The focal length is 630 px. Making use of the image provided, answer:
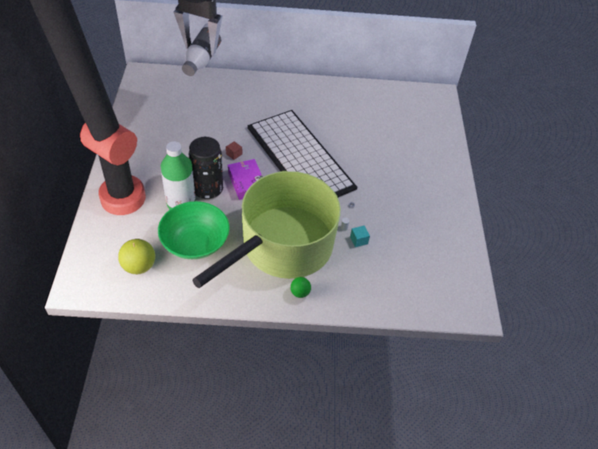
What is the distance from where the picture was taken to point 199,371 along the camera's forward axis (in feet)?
6.75

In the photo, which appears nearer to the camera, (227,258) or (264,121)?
(227,258)

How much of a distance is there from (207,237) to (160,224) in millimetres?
106

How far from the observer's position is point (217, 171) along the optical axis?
1375mm

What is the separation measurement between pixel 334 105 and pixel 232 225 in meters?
0.48

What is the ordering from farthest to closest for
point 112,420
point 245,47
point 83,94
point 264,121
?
point 112,420 > point 245,47 > point 264,121 > point 83,94

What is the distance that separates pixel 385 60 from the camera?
1.72 m

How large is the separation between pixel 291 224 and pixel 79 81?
1.747ft

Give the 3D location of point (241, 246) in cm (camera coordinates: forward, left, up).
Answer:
(120.2, 11.0, -4.2)

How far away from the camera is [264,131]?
61.53 inches

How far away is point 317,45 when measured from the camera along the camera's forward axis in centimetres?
168.8

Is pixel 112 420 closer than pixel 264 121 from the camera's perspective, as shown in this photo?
No

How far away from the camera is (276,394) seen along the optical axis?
2024 millimetres

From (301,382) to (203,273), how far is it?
102.7cm

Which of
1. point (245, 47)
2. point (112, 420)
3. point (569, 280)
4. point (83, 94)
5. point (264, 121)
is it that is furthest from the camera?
point (569, 280)

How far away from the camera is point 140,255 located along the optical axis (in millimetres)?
1250

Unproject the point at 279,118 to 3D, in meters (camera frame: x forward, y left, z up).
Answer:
(1.597, 0.048, 0.268)

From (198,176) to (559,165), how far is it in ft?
6.37

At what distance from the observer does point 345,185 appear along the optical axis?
1.46 meters

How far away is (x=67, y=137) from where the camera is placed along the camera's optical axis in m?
1.70

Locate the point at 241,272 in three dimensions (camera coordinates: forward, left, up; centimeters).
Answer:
(131.3, 11.9, -10.0)

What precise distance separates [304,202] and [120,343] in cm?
102.4
